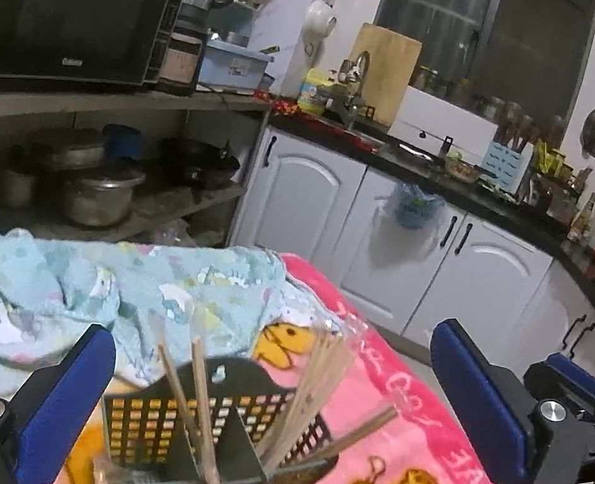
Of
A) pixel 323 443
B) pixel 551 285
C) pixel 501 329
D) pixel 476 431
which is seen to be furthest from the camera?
pixel 501 329

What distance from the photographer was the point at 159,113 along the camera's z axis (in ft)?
4.571

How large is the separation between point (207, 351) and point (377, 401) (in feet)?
0.809

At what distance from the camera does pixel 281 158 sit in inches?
59.14

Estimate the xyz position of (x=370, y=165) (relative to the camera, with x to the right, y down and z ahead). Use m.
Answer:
(0.268, -0.280, 1.396)

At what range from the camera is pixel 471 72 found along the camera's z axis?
68.58 inches

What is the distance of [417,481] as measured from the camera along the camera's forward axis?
39.8 centimetres

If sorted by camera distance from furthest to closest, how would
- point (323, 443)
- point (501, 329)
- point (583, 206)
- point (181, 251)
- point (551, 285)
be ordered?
1. point (583, 206)
2. point (501, 329)
3. point (551, 285)
4. point (181, 251)
5. point (323, 443)

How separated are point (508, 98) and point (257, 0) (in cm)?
132.1

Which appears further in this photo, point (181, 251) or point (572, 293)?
point (572, 293)

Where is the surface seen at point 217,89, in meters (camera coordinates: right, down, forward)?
(-0.254, -0.493, 1.171)

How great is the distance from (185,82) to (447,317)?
1271 mm

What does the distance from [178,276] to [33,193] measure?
0.562 metres

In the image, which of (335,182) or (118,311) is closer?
(118,311)

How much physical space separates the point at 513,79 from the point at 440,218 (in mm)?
996

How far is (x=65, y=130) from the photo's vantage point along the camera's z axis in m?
0.906

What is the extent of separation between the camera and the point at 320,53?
1.851m

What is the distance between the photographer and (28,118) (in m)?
0.836

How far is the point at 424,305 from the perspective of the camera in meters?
1.491

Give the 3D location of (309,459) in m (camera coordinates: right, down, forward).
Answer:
(0.013, 0.180, 0.287)

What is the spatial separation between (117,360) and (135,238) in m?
0.758

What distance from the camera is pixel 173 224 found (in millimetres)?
1155

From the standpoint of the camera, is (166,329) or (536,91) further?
(536,91)
